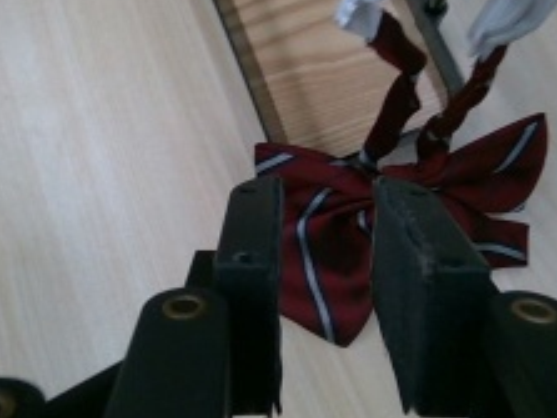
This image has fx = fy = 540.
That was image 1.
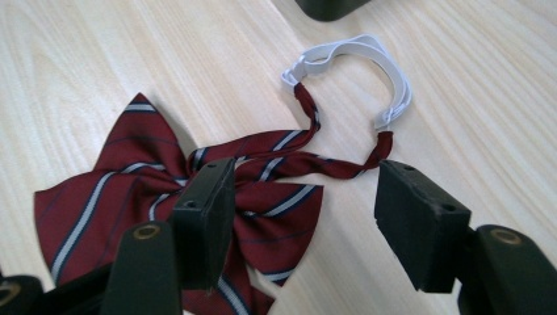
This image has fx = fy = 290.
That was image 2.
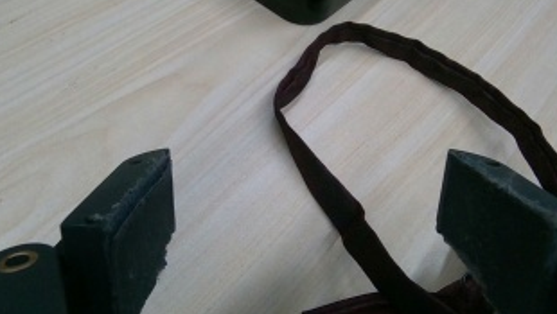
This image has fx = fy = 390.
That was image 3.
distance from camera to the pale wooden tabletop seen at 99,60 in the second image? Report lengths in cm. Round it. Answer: roughly 18 cm
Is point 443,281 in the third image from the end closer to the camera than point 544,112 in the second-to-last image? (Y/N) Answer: Y
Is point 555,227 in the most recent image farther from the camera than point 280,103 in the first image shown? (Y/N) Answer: N
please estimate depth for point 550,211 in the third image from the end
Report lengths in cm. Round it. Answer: roughly 28 cm
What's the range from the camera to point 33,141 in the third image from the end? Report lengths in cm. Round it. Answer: roughly 29 cm
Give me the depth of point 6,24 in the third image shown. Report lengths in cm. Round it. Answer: roughly 20 cm
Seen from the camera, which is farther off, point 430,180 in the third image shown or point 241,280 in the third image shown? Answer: point 430,180 in the third image shown
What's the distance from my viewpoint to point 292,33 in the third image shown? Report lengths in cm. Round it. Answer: roughly 22 cm
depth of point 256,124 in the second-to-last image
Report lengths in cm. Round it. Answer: roughly 17 cm
